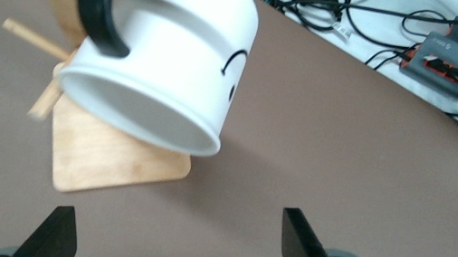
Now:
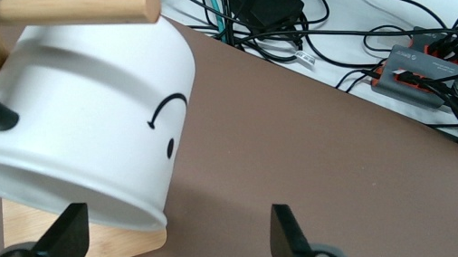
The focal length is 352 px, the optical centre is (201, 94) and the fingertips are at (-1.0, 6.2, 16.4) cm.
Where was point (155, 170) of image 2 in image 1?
[219, 107]
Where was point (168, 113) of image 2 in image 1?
[235, 65]
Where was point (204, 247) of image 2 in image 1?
[220, 184]
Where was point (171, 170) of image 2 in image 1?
[227, 110]
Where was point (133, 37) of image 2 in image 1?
out of view
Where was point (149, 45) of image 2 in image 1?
[230, 8]
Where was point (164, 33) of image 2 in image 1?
out of view
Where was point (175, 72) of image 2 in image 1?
[244, 33]
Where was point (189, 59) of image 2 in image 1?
[255, 23]
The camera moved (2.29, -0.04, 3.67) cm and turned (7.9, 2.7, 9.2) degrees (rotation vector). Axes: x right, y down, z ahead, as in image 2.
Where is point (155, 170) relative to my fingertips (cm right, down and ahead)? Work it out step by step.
Match in image 1: (219, 107)
Lens distortion: small
Corrected for the turn = (219, 107) rotated by (-7.9, -2.7, -9.2) degrees = (208, 154)
Shift in x = 208 - 155 = 53 px
Pixels from centre = 208 - 201 = 7 px
Depth = (focal length · move right - pixels from centre · move ahead) / shift = (352 · 2.29 - 7 · 3.67) / 53 = (806.08 - 25.69) / 53 = 780.39 / 53 = 14.7 cm
Right of the camera = (x - centre x) · depth / focal length = (155 - 201) · 14.7 / 352 = -1.9 cm
Down from the camera = (y - centre y) · depth / focal length = (170 - 94) · 14.7 / 352 = 3.2 cm
Offset = (right, down, depth) - fingertips = (-1.9, 3.2, 14.7) - (-1.0, 6.2, 16.4) = (-0.9, -3.0, -1.7) cm
Between the fingers? no
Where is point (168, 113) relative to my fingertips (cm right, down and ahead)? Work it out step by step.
Match in image 1: (235, 65)
Lens distortion: small
Corrected for the turn = (235, 65) rotated by (-7.9, -2.7, -9.2) degrees = (217, 110)
Shift in x = 217 - 168 = 49 px
Pixels from centre = 217 - 201 = 16 px
Depth = (focal length · move right - pixels from centre · move ahead) / shift = (352 · 2.29 - 16 · 3.67) / 49 = (806.08 - 58.72) / 49 = 747.36 / 49 = 15.3 cm
Right of the camera = (x - centre x) · depth / focal length = (168 - 201) · 15.3 / 352 = -1.4 cm
Down from the camera = (y - centre y) · depth / focal length = (113 - 94) · 15.3 / 352 = 0.8 cm
Offset = (right, down, depth) - fingertips = (-1.4, 0.8, 15.3) - (-1.0, 6.2, 16.4) = (-0.4, -5.4, -1.1) cm
Between the fingers? no
